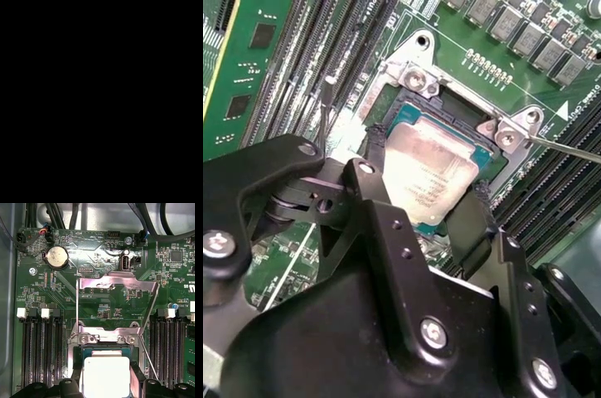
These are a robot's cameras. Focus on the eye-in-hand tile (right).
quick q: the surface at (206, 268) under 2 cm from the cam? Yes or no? No
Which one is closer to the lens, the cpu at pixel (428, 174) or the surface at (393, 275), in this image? Closer: the surface at (393, 275)
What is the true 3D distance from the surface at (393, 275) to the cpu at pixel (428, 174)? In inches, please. I get 3.2 in.
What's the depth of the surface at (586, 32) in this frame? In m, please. Depth: 0.124 m.
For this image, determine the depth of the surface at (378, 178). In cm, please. I'd estimate 10.9 cm.
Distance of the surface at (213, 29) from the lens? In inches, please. 5.2 in.
